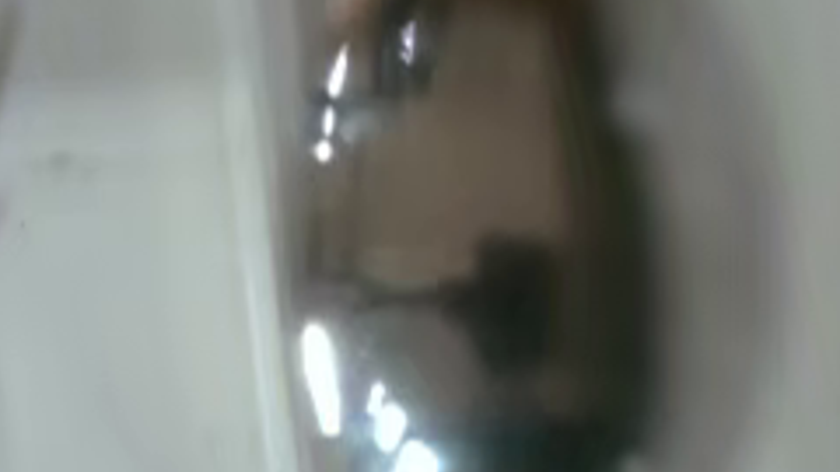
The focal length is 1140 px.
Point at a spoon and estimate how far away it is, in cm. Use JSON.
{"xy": [474, 288], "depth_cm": 18.3}
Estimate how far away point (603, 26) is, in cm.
18.3
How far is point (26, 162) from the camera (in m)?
0.18
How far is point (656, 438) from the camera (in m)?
0.19
